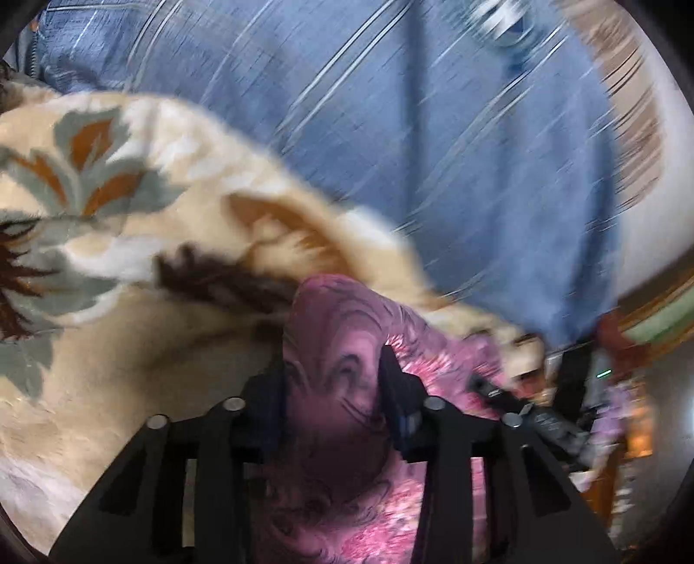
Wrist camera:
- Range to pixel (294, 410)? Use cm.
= 8.4
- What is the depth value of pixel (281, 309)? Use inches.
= 5.7
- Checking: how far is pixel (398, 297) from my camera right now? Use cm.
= 21.9
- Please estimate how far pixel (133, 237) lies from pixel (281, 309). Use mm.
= 88
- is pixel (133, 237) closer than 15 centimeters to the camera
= yes
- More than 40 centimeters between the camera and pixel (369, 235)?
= no
